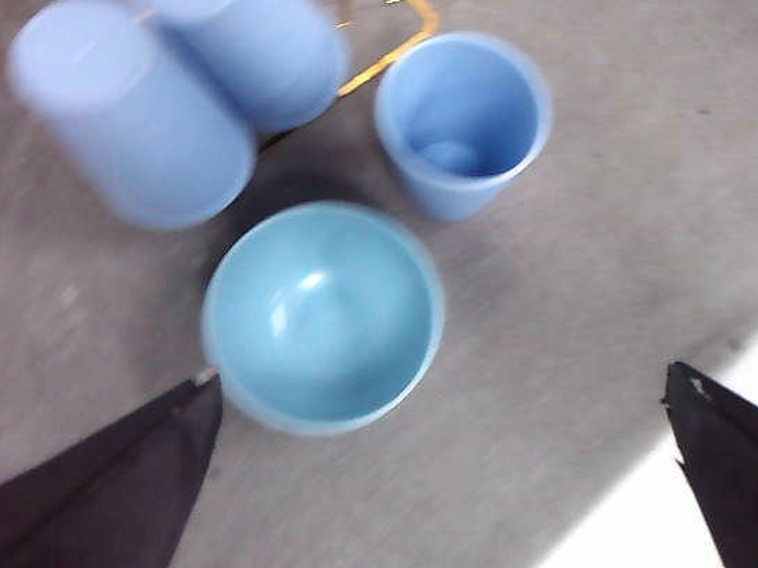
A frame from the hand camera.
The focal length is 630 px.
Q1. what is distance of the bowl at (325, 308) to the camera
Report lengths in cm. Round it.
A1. I'd estimate 38 cm.

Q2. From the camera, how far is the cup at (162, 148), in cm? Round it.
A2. 29 cm from the camera.

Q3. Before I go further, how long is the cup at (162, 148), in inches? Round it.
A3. 5 in end to end.

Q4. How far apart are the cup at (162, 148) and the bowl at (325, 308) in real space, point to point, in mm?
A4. Somewhere around 133 mm.

